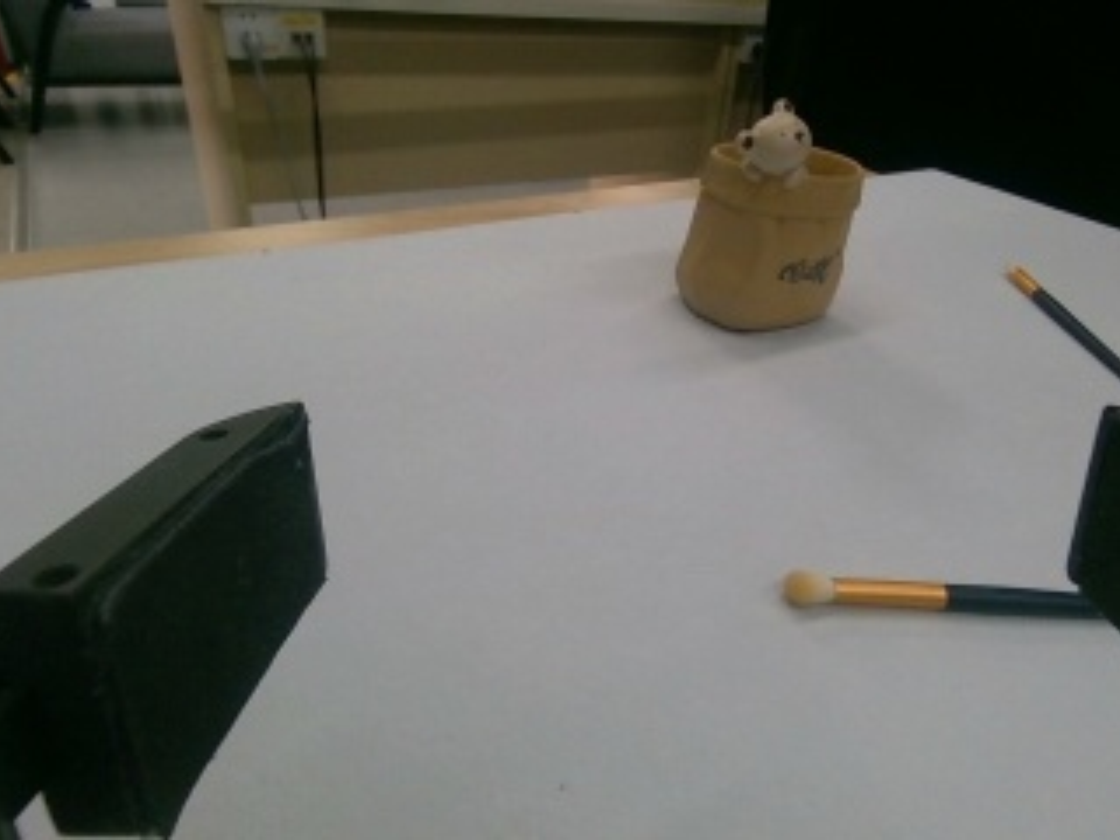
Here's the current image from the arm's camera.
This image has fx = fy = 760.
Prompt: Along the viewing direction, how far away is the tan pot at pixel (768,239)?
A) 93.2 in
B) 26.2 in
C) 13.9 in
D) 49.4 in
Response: C) 13.9 in

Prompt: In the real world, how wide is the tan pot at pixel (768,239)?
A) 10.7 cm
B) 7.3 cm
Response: B) 7.3 cm

